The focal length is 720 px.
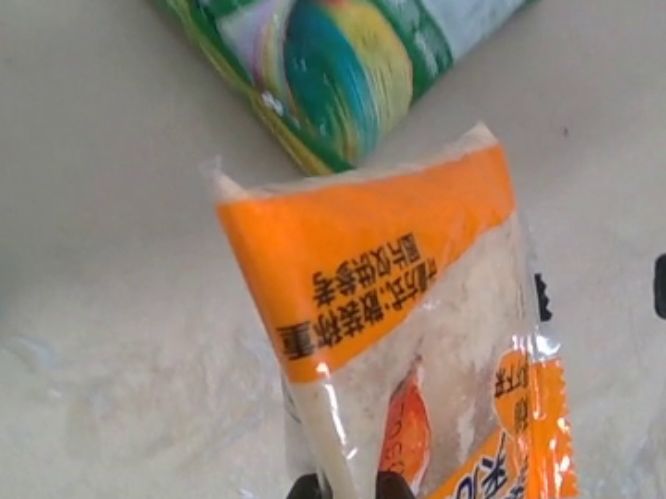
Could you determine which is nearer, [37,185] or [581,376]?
[37,185]

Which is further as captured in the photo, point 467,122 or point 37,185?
point 467,122

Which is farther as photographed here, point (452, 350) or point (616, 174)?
point (616, 174)

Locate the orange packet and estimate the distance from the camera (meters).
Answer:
[396,320], 0.094 meters

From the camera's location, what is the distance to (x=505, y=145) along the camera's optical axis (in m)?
0.299

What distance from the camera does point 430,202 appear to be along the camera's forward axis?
108 millimetres

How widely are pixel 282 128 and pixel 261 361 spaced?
0.077 metres

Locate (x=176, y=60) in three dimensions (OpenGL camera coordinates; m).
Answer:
(-0.053, 0.064, -0.246)

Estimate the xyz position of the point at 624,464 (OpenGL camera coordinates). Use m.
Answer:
(0.118, -0.087, -0.288)

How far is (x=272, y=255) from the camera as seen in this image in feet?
0.238

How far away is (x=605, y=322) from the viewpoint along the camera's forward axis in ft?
0.987

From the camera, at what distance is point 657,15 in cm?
35.9

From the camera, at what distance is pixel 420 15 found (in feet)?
0.858

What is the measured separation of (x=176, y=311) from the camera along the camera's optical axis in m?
0.227

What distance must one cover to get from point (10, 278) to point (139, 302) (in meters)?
0.038

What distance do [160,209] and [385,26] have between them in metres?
0.100

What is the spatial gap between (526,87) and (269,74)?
0.428 ft

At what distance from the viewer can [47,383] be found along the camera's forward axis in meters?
0.207
